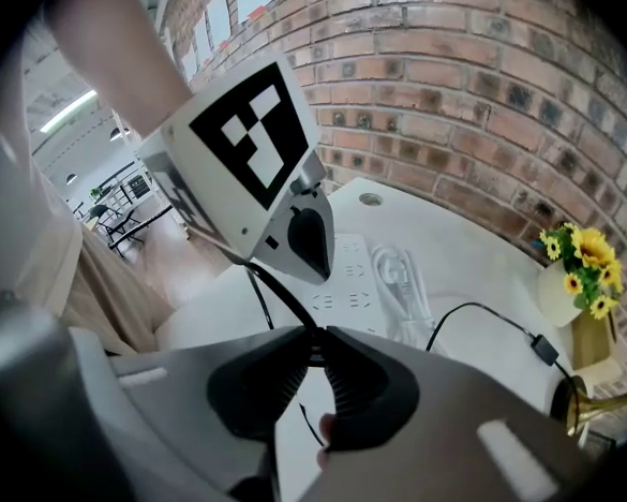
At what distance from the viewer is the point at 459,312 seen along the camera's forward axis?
0.571 ft

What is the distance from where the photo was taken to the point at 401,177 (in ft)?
1.188

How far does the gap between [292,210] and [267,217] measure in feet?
0.147

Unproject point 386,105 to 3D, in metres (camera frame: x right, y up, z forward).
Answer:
(0.161, 0.328, 0.268)

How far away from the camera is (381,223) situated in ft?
1.005

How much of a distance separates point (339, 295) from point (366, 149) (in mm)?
394

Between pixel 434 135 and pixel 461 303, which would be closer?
pixel 461 303

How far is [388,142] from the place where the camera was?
12.79 inches

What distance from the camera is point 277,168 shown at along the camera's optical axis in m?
0.093

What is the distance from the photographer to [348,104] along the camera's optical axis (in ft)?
1.049

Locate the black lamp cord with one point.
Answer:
(545, 349)

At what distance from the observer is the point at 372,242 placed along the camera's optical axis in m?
0.276

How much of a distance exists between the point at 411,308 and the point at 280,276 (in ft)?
0.613

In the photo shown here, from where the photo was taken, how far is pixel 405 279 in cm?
18.4

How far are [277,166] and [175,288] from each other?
165.8 centimetres

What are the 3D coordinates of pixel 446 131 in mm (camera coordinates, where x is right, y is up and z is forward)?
(268, 243, 221)

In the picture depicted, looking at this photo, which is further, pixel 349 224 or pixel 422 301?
pixel 349 224

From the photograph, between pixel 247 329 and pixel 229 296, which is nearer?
pixel 247 329
